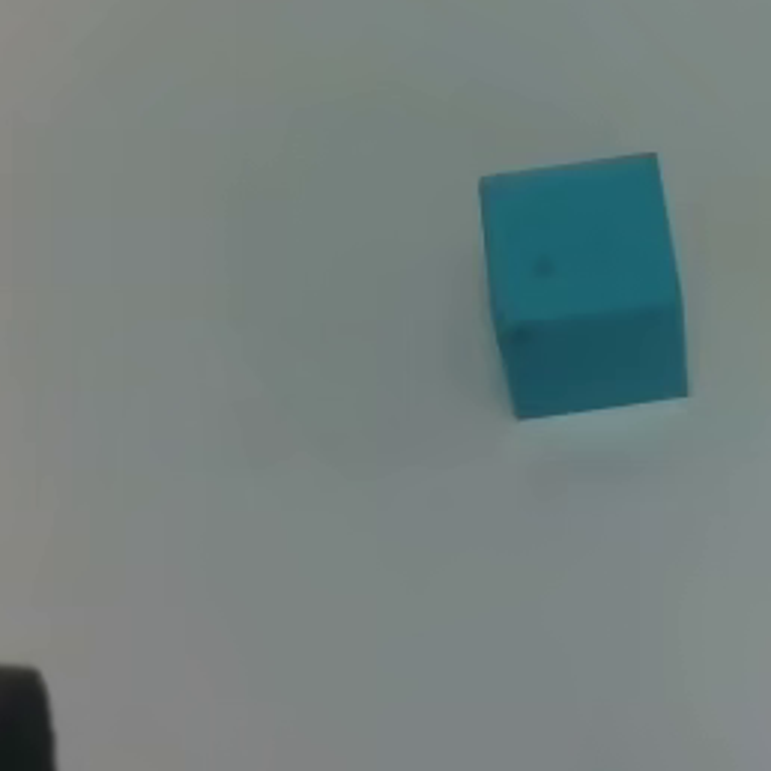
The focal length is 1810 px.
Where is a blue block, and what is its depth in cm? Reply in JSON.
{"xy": [584, 279], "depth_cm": 36.8}
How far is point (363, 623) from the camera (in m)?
0.368
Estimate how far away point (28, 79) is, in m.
0.459
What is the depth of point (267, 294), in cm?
41.6
